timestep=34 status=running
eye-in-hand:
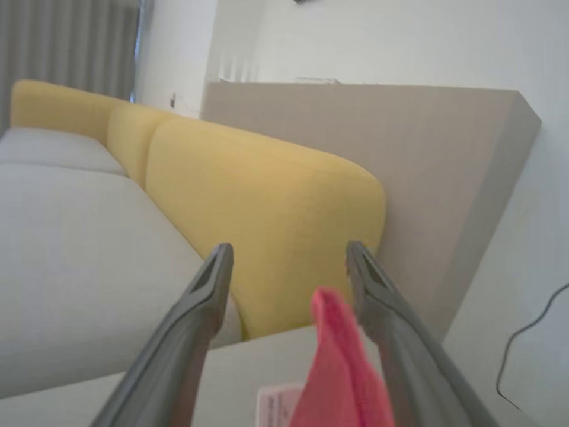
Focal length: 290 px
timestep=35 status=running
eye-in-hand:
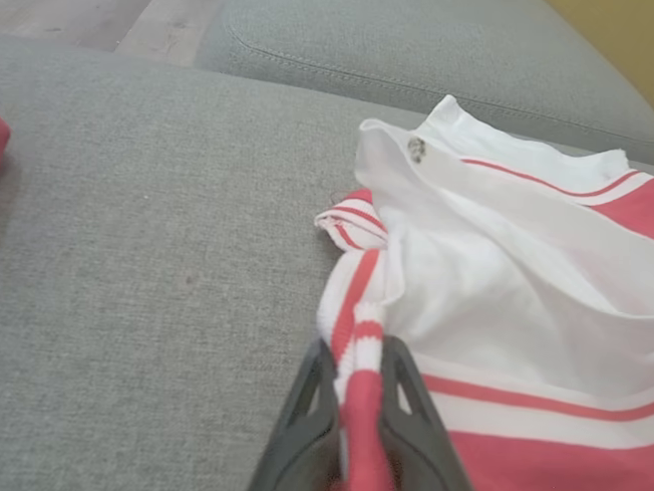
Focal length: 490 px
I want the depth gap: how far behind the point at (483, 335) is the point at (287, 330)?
~3.7 centimeters.
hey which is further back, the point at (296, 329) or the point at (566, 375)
The point at (296, 329).
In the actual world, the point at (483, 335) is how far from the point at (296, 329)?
~6.5 centimeters.
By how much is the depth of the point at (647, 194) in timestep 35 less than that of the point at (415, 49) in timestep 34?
73.4 centimeters.
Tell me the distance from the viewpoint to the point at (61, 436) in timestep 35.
~12.7 centimeters.
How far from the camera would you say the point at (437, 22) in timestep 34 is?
~93.7 centimeters.
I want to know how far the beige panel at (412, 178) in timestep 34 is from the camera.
~71.0 centimeters.
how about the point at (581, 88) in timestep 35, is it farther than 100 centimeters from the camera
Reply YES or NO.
NO.
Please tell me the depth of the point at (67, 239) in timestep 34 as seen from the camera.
~63.0 centimeters.
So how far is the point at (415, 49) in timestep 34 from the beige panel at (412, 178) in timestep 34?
~56.7 centimeters.
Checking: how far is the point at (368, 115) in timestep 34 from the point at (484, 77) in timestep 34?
~36.1 centimeters.
